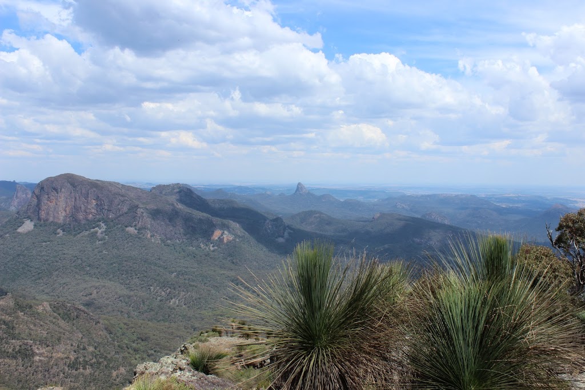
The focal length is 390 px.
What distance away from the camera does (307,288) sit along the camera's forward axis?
5.80m

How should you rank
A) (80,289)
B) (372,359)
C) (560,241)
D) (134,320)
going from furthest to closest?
(80,289)
(134,320)
(560,241)
(372,359)

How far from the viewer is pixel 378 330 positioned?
18.8 feet

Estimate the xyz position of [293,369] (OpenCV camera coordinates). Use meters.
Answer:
(0.01, 2.51, 5.59)

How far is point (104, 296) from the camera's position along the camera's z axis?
253 feet

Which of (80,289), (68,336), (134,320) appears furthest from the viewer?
(80,289)

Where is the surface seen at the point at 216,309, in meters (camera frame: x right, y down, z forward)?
(-13.76, 20.78, 70.88)

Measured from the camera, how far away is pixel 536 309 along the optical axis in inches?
197

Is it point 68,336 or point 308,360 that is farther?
point 68,336

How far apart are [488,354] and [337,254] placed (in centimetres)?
266

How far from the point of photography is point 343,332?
18.7 ft

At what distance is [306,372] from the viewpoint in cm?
559

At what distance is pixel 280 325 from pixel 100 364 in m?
44.6

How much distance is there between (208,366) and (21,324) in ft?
146

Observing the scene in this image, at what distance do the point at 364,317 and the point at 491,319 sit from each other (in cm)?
178

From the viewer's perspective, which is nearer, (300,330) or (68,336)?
(300,330)

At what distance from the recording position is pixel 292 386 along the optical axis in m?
5.58

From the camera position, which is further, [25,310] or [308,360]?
[25,310]

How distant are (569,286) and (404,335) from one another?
7.86 meters

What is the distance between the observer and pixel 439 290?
5082 mm

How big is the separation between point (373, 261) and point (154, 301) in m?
79.5

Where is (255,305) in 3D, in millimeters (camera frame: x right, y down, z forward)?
(-660, 1954, 6871)

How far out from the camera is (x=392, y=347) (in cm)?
543
